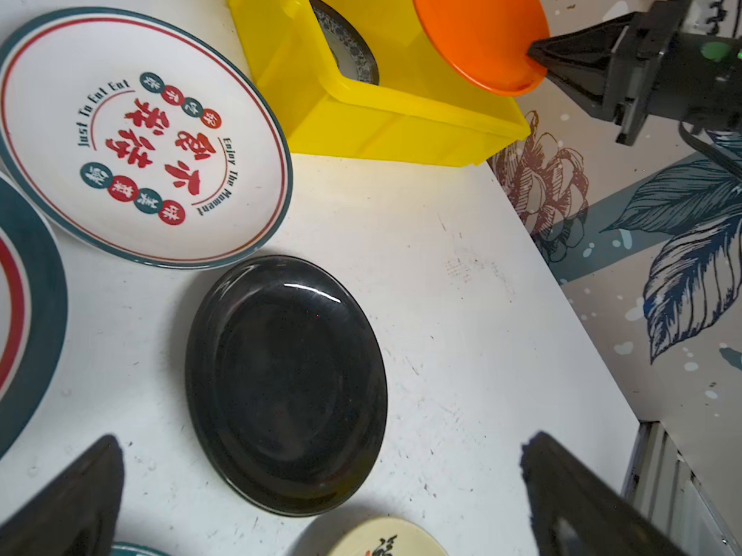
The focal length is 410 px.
Moving the glossy round HAO WEI plate located at (285, 370) over to the yellow plastic bin located at (431, 120) requires a horizontal shift in the frame to the right.
toward the glossy round HAO WEI plate located at (285, 370), the camera-relative depth direction for the yellow plastic bin located at (431, 120): closer
Considering only the image's vertical axis, the way the yellow plastic bin located at (431, 120) lies from the glossy round HAO WEI plate located at (285, 370) is up.
